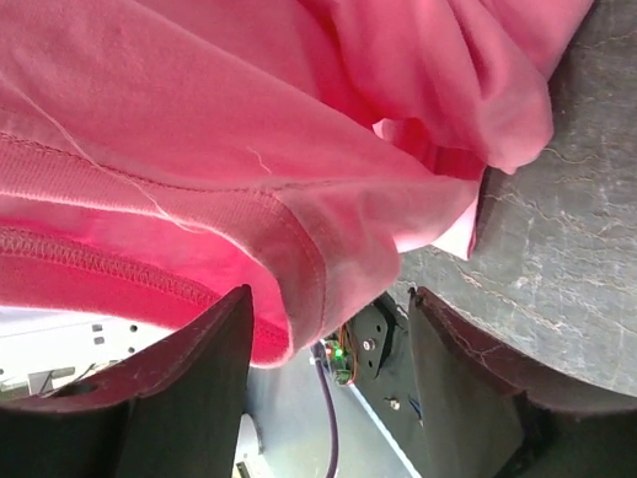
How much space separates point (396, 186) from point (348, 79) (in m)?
0.073

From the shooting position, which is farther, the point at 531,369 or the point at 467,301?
the point at 467,301

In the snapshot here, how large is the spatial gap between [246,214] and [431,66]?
123 mm

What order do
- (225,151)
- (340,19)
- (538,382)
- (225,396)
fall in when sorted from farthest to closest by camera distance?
(340,19) → (225,151) → (225,396) → (538,382)

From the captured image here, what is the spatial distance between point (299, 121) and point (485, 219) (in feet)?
0.574

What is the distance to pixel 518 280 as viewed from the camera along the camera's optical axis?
10.73 inches

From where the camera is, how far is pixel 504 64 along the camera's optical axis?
0.197 meters

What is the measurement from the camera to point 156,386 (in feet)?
0.255

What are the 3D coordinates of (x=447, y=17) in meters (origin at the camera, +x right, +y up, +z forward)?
(0.052, 0.089, 0.193)

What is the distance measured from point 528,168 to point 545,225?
0.106 ft

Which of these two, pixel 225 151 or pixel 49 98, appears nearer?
pixel 49 98

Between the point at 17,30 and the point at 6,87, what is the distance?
0.046 feet

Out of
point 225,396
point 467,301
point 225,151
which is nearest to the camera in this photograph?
point 225,396

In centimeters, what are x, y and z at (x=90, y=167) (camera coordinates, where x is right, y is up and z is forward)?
(-5.5, 1.7, 11.7)

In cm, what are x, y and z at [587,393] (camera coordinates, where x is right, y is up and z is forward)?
(4.0, -2.3, 7.0)

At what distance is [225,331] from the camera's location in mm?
114

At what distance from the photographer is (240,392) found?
13.0 centimetres

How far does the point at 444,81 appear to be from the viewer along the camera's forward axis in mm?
204

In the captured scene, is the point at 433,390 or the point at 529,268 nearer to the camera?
the point at 433,390

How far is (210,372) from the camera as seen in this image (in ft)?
0.329

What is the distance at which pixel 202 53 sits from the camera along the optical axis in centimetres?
13.6

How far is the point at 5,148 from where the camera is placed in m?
0.109

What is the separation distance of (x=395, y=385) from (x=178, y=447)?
1.104ft
